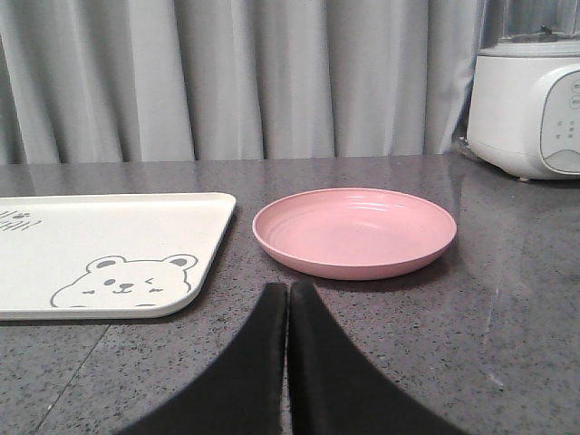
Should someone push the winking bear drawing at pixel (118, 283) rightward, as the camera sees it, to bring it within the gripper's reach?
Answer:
yes
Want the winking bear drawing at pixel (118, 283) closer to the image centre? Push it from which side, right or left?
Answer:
left
